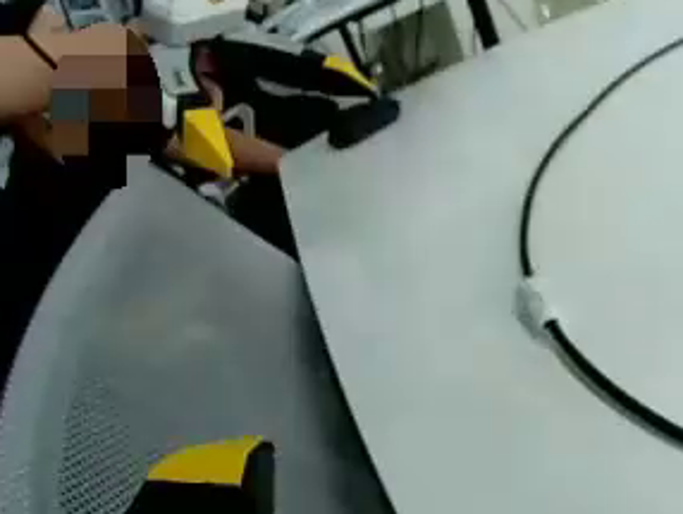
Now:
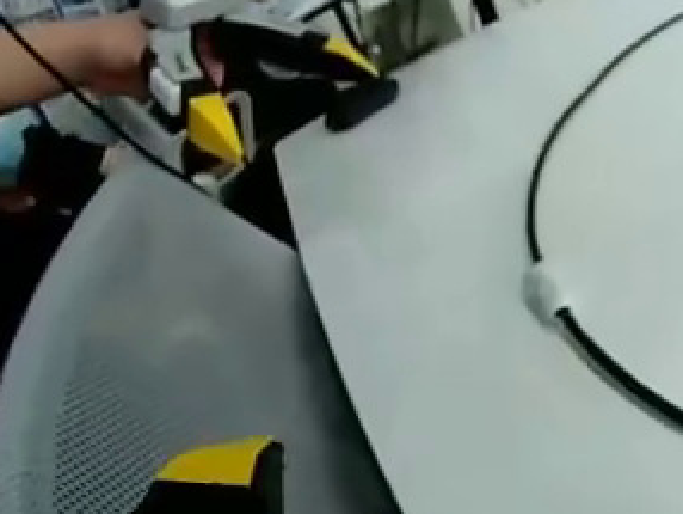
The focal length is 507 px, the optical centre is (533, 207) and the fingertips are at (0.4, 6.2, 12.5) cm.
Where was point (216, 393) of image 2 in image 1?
[217, 398]
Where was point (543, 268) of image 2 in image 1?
[533, 283]
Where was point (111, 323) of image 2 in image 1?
[116, 328]
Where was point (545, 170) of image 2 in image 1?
[540, 189]
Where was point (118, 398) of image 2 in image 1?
[122, 401]
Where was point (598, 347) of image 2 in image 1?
[584, 358]
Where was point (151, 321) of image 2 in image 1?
[156, 327]
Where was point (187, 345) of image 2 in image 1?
[190, 351]
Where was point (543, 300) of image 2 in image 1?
[533, 313]
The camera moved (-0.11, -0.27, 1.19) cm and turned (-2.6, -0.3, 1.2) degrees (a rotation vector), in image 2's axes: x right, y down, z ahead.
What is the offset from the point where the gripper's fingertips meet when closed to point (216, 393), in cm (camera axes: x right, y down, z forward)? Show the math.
Match in image 1: (217, 398)
Lens distortion: too large to triangulate
Depth by eye ~ 22.8 cm
Right of the camera ~ -17.7 cm
Down from the camera ~ 10.4 cm
From the fingertips = (right, down, depth) - fingertips = (-17.7, 10.4, 22.8) - (0.4, 6.2, 12.5) = (-18.1, 4.2, 10.3) cm
Would the fingertips close on that exact spot? no
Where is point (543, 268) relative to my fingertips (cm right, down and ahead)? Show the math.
Match in image 1: (533, 283)
Lens distortion: small
Corrected for the turn = (533, 283) rotated by (2.6, 0.3, -1.2) degrees = (537, 260)
Disparity in y = 260 - 268 = -8 px, too small to triangulate
Depth by eye ~ 29.5 cm
Right of the camera = (x - centre x) * depth / focal length = (543 - 533) * 29.5 / 507 = 0.6 cm
Down from the camera = (y - centre y) * depth / focal length = (268 - 207) * 29.5 / 507 = 3.5 cm
From the fingertips = (right, down, depth) - fingertips = (0.6, 3.5, 29.5) - (0.4, 6.2, 12.5) = (0.2, -2.7, 17.0) cm
Would the fingertips close on that exact spot? no
